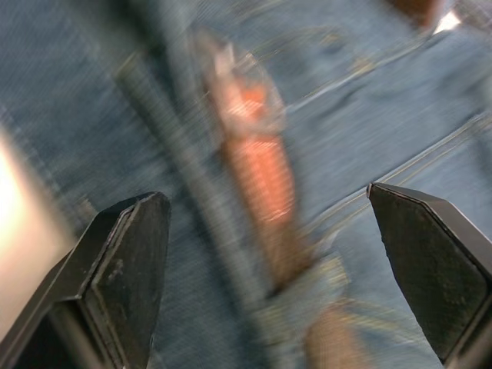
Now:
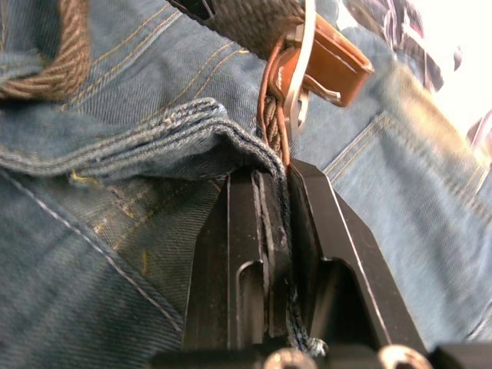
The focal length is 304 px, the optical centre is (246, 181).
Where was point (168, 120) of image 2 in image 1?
moved
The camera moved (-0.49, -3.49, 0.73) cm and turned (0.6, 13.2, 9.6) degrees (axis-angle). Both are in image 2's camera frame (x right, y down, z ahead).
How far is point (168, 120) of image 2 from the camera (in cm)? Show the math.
Same point in image 1: it moved, so can't triangulate
Depth by eye ≈ 7.8 cm
